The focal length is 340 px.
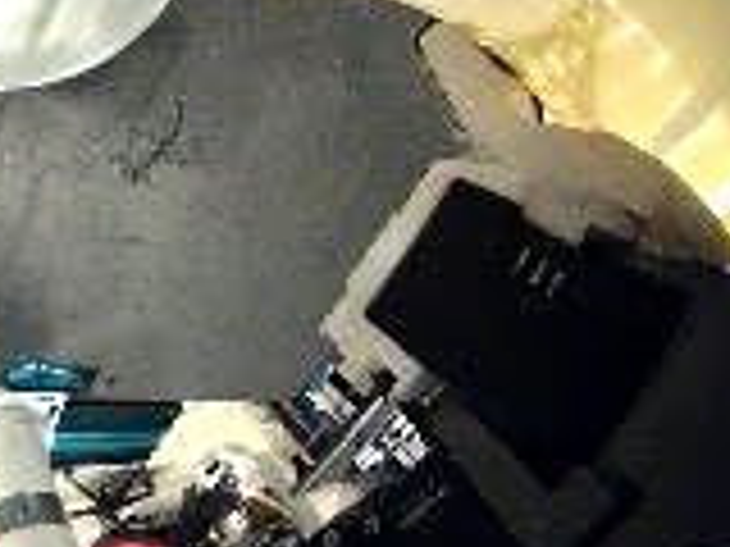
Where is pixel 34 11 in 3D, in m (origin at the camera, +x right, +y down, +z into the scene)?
(-0.178, -0.162, 0.107)

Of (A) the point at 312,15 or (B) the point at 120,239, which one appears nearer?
(B) the point at 120,239

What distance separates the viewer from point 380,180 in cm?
47.7

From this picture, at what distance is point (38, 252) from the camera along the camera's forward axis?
7.28 inches

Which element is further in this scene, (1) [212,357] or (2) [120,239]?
(1) [212,357]

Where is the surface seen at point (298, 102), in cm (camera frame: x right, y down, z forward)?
(-5.8, -16.9, 31.9)

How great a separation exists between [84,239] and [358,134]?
31.9 centimetres

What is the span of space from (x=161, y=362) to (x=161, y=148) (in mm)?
231

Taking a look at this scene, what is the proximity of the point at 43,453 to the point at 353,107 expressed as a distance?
0.602 m

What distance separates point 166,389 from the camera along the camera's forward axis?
13.77 inches

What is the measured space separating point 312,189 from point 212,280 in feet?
0.496

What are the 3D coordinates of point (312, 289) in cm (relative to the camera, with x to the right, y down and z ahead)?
(-6.9, 2.2, 46.5)

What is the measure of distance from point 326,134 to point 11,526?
591mm

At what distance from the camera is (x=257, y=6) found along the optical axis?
24.1cm

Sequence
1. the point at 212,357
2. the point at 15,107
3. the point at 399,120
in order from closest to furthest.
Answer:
the point at 15,107 < the point at 212,357 < the point at 399,120

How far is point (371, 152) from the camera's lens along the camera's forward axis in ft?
1.437

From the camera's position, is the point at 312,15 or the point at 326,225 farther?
the point at 326,225

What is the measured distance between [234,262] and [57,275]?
17.7cm

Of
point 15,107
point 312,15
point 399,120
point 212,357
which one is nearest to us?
point 15,107

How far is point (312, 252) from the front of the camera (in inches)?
16.98

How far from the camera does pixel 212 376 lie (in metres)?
0.396

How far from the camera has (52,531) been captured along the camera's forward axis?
0.232m

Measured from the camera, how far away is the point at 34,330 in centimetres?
20.2
